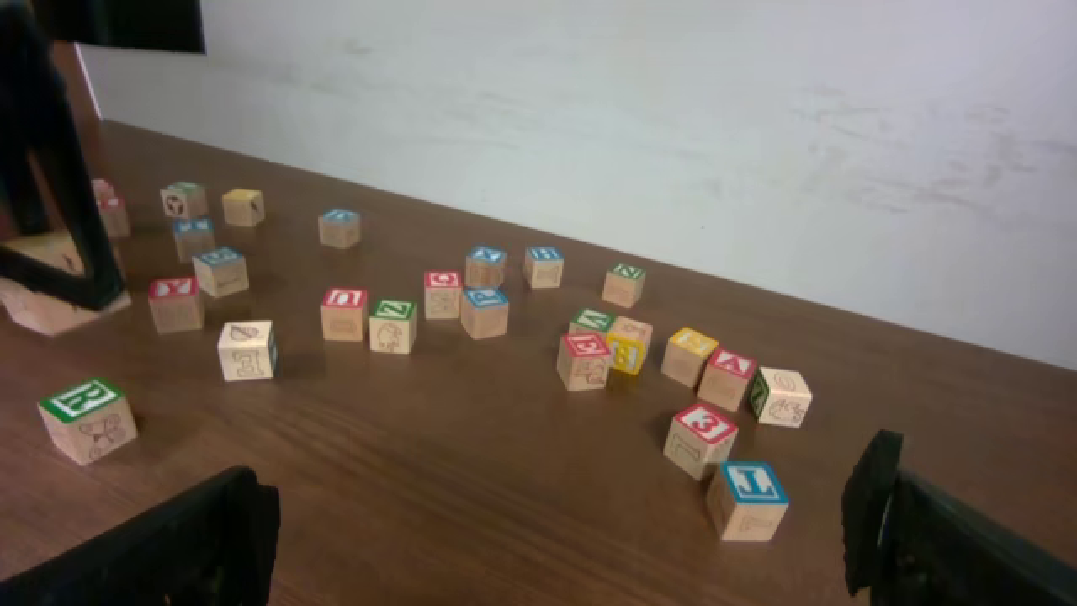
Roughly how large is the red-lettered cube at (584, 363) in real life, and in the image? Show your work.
True size ≈ 4.1 cm
Edge pixels: (584, 334), (584, 389)
Apparent size = 389 - 334 = 55 px
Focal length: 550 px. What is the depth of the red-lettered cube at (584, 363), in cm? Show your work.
Depth = focal length × true size / apparent size = 550 × 4.1 / 55 = 41.0 cm
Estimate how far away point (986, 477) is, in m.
0.370
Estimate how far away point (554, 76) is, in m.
0.589
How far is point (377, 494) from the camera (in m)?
0.303
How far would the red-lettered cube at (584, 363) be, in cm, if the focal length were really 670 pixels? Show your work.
Depth = focal length × true size / apparent size = 670 × 4.1 / 55 = 49.9 cm
